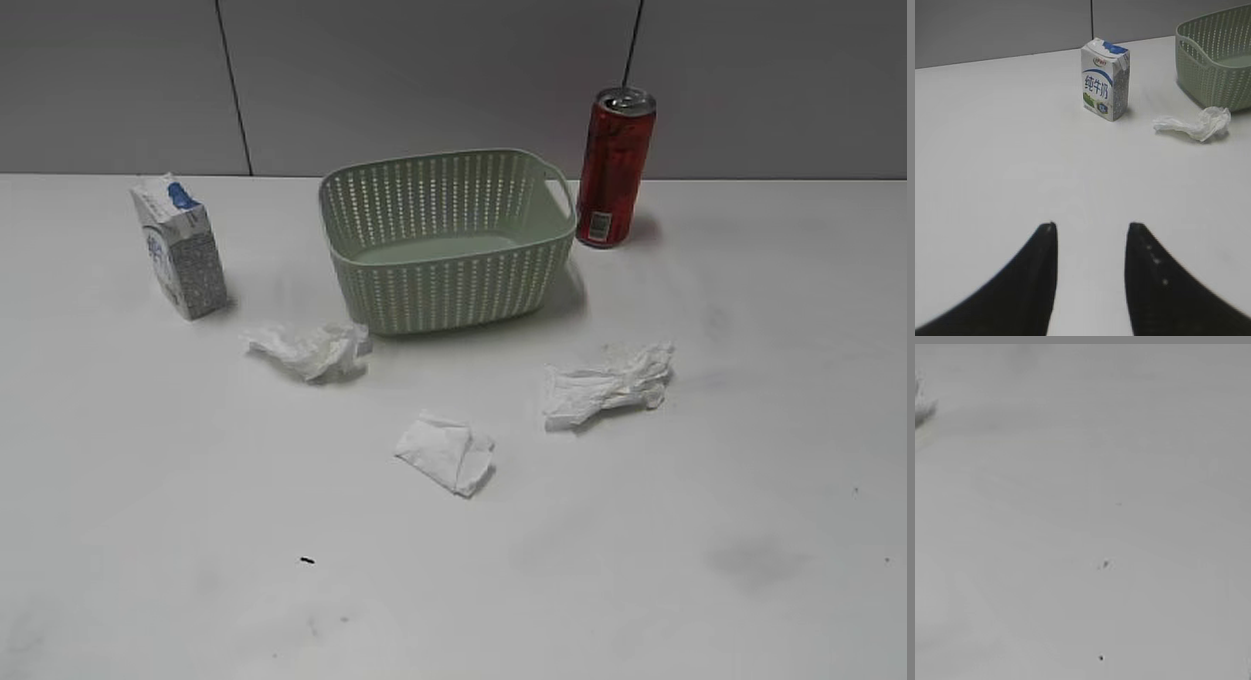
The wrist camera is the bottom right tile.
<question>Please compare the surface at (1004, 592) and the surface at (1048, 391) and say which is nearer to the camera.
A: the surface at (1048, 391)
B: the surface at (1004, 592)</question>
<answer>B</answer>
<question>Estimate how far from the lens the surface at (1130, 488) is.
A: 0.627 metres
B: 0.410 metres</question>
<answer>B</answer>
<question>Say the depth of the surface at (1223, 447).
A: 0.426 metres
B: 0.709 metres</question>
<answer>A</answer>
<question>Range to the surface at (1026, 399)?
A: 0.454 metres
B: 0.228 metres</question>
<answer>A</answer>
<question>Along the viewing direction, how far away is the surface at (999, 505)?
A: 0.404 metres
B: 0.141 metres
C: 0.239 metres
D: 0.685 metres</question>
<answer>A</answer>
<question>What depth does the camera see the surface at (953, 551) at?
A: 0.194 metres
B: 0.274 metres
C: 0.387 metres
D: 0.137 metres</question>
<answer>C</answer>
